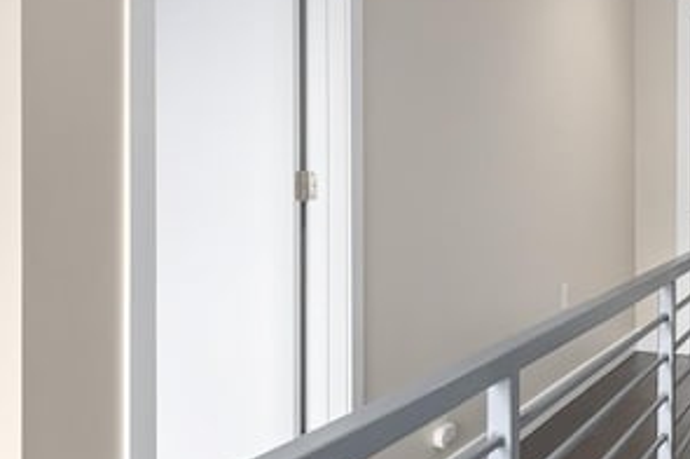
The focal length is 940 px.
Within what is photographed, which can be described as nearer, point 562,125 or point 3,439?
point 3,439

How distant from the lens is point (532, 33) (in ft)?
12.7

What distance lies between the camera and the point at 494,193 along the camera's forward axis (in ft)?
11.6

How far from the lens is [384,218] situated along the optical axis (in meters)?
2.79

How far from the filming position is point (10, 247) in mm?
1692

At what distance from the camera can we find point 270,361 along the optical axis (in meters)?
2.72

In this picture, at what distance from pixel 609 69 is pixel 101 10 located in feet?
12.0

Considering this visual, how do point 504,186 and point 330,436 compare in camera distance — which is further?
point 504,186

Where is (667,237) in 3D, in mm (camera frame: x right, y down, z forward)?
(1878, 50, 5343)

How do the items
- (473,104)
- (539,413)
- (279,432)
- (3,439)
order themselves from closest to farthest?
(539,413)
(3,439)
(279,432)
(473,104)

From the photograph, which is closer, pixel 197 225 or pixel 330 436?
pixel 330 436

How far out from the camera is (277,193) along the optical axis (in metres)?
2.66

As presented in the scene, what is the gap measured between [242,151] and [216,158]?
102 mm

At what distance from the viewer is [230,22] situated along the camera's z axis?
2.74 m

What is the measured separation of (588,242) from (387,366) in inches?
84.9

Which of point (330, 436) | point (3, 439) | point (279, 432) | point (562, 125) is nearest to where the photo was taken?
point (330, 436)

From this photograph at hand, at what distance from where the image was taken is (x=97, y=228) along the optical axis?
182 centimetres

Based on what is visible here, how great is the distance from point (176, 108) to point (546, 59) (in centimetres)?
185

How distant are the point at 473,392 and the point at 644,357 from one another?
4267mm

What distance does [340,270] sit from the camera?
2.60 meters

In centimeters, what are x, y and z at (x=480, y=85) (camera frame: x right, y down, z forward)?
(50, -53, 340)

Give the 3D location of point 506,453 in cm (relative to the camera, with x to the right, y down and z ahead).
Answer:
(21, 28, 120)

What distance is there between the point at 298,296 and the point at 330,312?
0.37 ft
